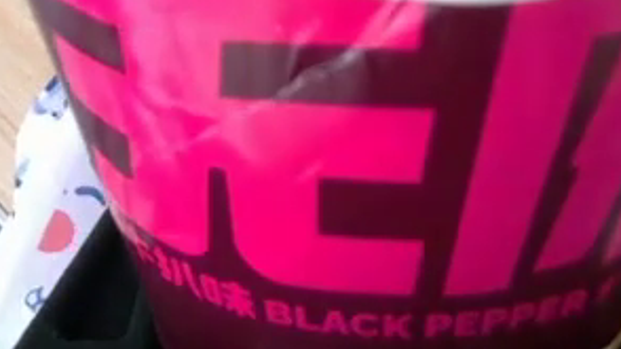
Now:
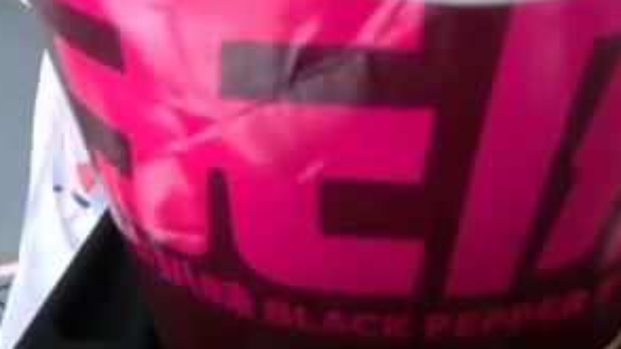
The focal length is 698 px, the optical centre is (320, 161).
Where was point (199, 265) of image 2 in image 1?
on the gripper
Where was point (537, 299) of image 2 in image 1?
on the gripper
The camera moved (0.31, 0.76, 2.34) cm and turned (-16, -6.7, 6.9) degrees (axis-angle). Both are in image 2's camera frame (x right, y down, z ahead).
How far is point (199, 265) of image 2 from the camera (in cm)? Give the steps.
In image 1: it moves with the camera, so can't triangulate
Depth by eye ≈ 6.5 cm
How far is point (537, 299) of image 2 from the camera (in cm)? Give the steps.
In image 1: it moves with the camera, so can't triangulate
Depth by eye ≈ 6.3 cm
